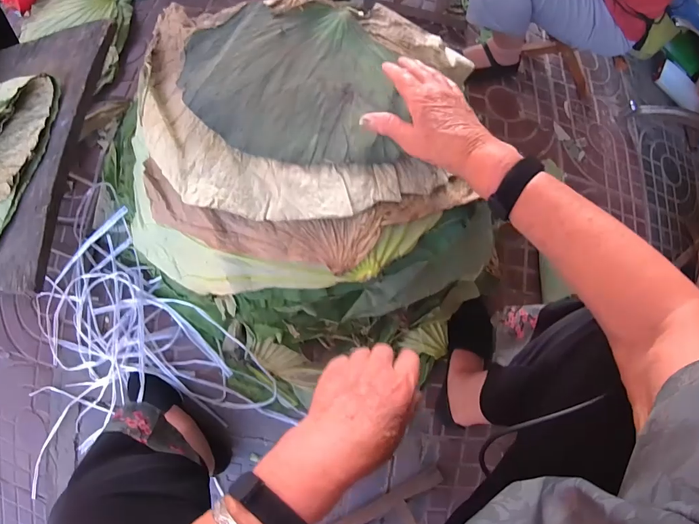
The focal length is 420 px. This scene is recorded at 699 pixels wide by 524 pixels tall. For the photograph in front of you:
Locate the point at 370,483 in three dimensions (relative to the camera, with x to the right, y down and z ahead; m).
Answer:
(0.046, 0.428, 0.726)

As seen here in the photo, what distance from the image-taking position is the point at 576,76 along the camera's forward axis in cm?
98.8

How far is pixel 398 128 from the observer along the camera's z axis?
395 millimetres

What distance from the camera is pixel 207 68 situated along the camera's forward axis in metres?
0.419

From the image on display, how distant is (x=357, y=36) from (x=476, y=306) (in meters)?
0.559

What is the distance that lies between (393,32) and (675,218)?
107.6 centimetres

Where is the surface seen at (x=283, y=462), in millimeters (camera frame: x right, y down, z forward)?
(-43, 135, 254)

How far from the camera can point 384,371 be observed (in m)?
0.317

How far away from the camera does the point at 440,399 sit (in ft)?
2.486

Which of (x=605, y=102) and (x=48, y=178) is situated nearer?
(x=48, y=178)

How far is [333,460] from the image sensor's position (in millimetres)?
254

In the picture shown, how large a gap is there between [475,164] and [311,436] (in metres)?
0.258

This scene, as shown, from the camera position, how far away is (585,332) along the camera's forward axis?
377 mm

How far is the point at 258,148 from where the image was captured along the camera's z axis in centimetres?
41.3

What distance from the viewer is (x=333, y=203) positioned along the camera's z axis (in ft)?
1.354

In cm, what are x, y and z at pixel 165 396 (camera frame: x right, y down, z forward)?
(-33.4, 24.6, 68.0)

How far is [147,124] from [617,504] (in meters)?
0.526

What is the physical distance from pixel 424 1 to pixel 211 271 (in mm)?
1004

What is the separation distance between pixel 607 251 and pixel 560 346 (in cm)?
16.9

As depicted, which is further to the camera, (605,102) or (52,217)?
(605,102)
